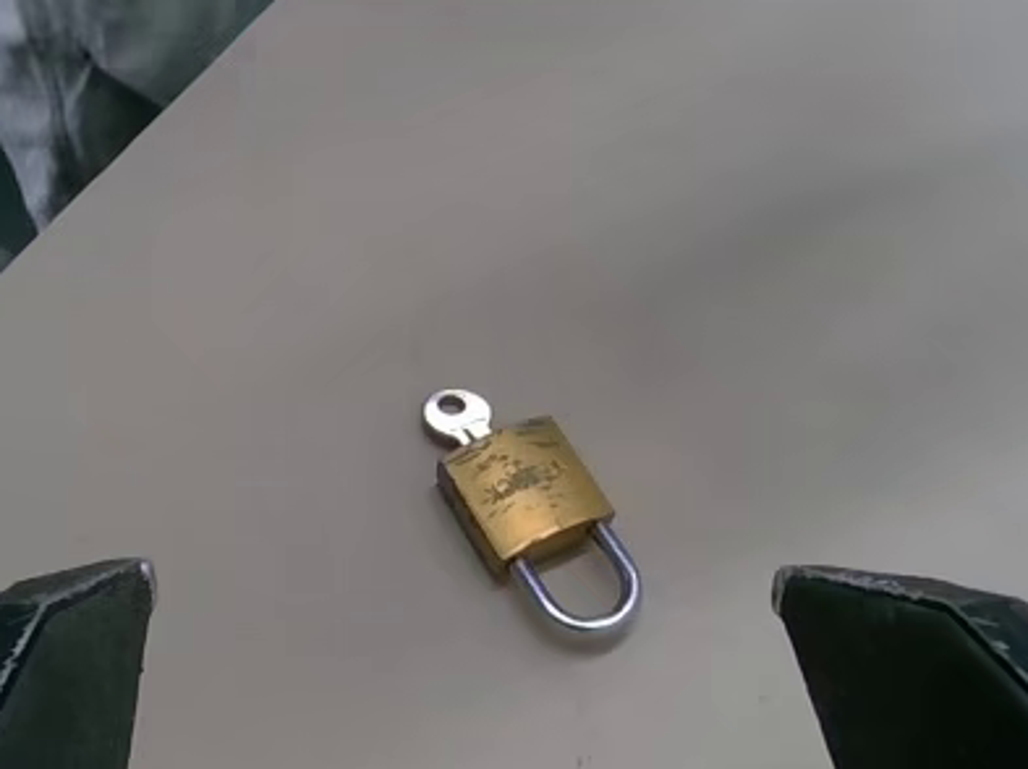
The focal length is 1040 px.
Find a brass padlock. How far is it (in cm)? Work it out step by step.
Position in the image: (516, 487)
Opposite edges: (477, 545), (587, 474)
Size in pixels = sqrt((587 - 477)^2 + (545 - 474)^2) = 131 px
Actual size ≈ 2.3 cm
Depth = focal length * actual size / size in pixels = 1040 * 2.3 / 131 = 18.3 cm
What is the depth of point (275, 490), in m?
0.181
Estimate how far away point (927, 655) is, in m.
0.078
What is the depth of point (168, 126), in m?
0.225
